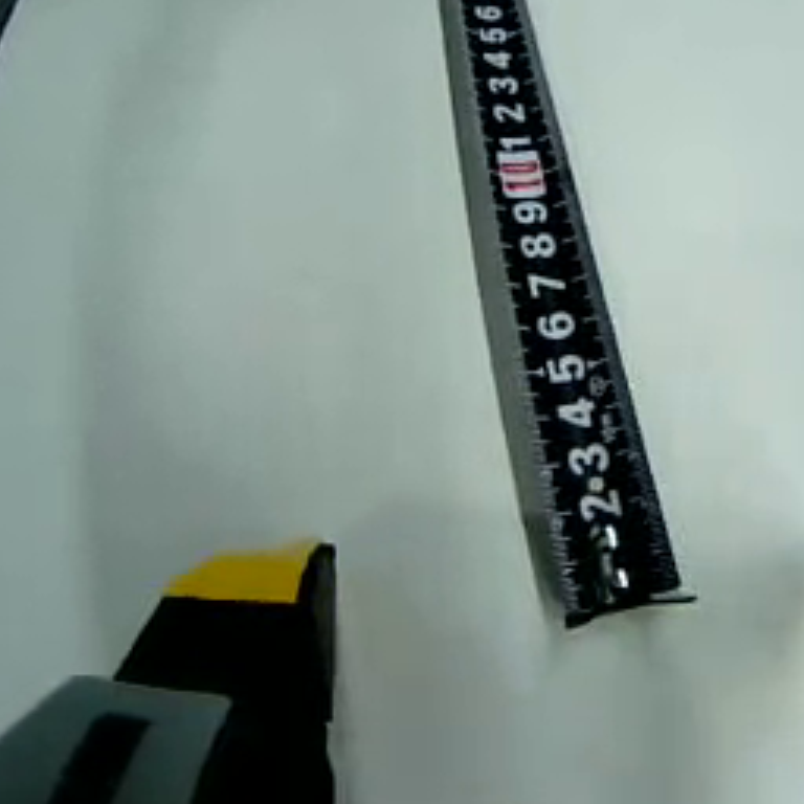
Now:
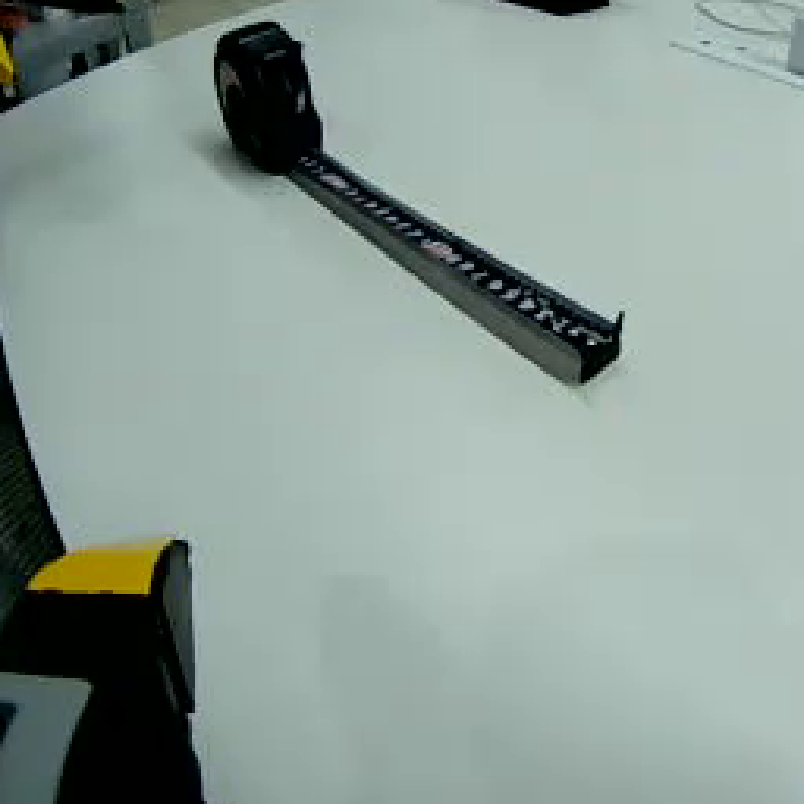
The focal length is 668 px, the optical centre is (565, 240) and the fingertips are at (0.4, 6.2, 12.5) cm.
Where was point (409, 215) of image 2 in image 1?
[521, 9]
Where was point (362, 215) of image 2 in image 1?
out of view
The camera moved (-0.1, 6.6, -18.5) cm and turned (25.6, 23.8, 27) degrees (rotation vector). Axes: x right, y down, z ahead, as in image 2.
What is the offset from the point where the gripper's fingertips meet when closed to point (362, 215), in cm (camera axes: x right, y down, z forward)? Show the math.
Same point in image 1: out of view, so can't triangulate
Depth ≈ 34.4 cm
Right of the camera ≈ -10.8 cm
Down from the camera ≈ -1.4 cm
Offset = (right, down, depth) - fingertips = (-10.8, -1.4, 34.4) - (0.4, 6.2, 12.5) = (-11.2, -7.6, 21.9) cm
If I closed now, would that point be between the fingertips? no
